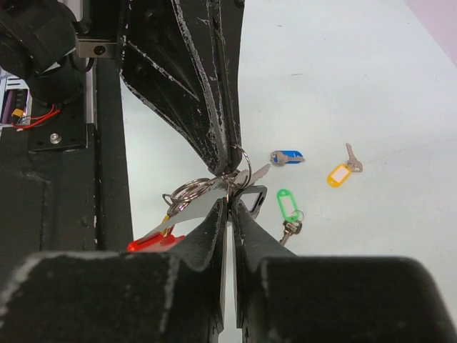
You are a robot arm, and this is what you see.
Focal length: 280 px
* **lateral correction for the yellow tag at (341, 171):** Right
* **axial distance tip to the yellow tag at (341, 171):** 19 cm
